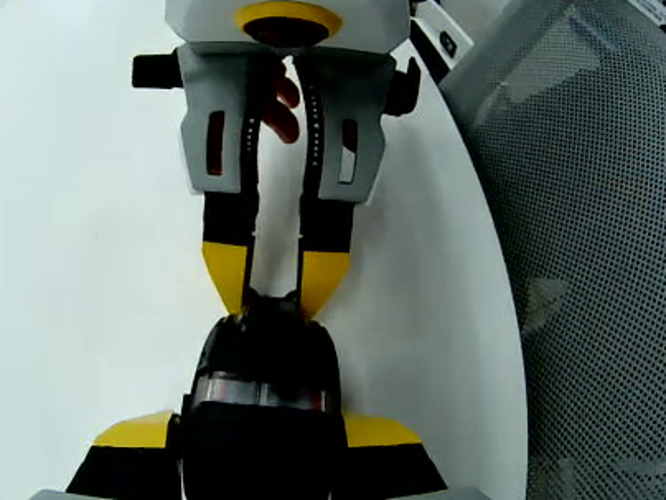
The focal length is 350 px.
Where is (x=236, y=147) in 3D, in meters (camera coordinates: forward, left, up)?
(0.135, 0.038, 0.042)

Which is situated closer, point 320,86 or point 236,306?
point 320,86

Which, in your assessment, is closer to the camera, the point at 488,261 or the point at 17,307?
the point at 17,307

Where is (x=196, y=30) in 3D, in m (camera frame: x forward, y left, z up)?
(0.082, 0.037, 0.064)

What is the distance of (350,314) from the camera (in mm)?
188

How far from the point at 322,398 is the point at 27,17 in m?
0.813

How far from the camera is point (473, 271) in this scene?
217mm

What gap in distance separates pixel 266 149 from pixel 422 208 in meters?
0.117

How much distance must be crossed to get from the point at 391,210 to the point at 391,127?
0.086 meters

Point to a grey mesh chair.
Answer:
(638, 256)

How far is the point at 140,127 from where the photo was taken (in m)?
0.234

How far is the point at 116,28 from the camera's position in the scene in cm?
32.6

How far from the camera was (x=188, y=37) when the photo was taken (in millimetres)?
87

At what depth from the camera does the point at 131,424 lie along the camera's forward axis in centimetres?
7.8

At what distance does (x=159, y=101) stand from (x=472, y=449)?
338mm

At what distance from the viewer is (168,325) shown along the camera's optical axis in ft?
0.545

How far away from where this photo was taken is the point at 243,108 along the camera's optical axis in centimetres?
13.0

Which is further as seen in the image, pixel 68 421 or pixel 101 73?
pixel 101 73
